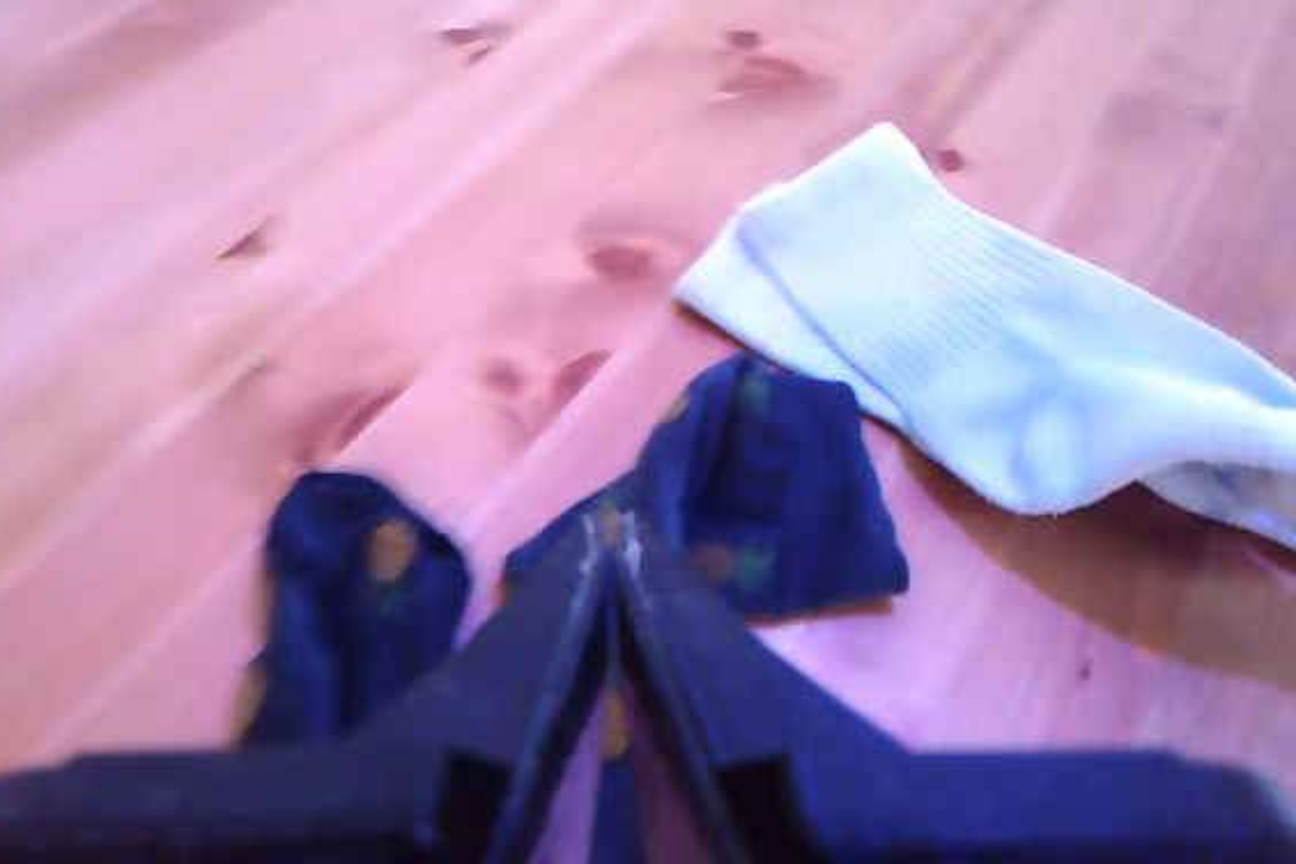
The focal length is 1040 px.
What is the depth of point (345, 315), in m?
0.36
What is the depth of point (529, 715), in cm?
8.4
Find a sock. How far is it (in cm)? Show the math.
Pixel: (1048, 380)
Edge pixels: (952, 470), (1082, 261)
Size in the image = sqrt((1082 - 952)**2 + (470 - 261)**2) = 246 px
Real size ~ 7.4 cm
Distance = focal length * real size / size in the image = 1040 * 7.4 / 246 = 31.3 cm
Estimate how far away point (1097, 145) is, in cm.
43.6
